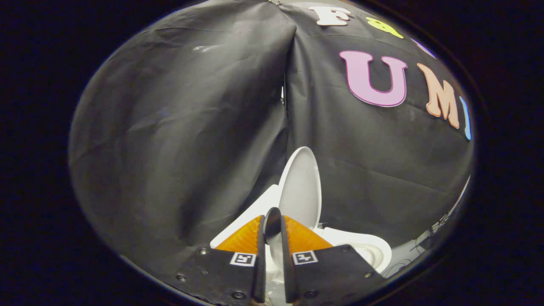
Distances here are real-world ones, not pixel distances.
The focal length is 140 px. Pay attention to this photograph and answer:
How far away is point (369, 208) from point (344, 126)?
0.47 metres

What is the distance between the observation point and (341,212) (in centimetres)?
58.1

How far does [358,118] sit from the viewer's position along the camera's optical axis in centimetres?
47.0

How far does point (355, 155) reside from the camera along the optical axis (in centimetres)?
50.8

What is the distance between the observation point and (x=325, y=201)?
0.61 meters

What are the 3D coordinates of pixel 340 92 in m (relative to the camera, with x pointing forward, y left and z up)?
(0.475, -0.272, 0.305)

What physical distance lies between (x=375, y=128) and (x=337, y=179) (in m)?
0.31

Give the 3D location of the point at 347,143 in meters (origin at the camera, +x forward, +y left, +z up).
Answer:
(0.514, -0.300, 0.061)

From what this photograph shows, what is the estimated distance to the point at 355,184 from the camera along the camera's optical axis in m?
0.53

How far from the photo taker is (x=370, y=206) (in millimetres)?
501

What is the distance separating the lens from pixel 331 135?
54.1cm

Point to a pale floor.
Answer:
[403, 259]

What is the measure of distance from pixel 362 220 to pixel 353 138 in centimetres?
49.4

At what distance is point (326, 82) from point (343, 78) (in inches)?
3.39

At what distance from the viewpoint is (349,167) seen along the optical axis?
0.53 metres
